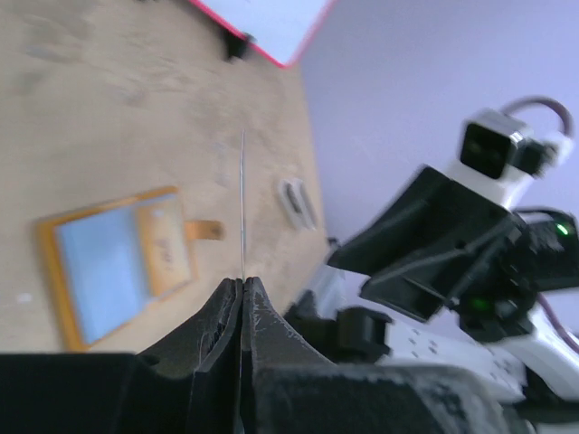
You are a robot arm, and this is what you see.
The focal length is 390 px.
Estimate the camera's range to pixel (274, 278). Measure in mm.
approx. 583 millimeters

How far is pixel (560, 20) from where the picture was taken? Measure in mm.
approx. 621 millimeters

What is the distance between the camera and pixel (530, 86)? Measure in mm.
approx. 660 millimeters

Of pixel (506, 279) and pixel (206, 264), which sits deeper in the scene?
pixel (206, 264)

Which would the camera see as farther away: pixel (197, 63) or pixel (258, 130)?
pixel (258, 130)

